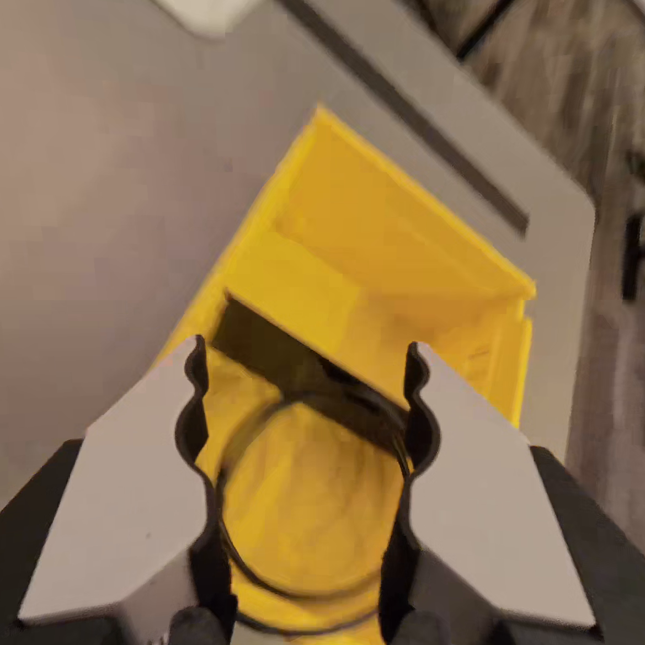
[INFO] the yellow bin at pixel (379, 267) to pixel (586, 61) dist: 3389 mm
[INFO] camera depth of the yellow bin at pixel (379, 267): 394 mm
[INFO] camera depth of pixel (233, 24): 472 mm
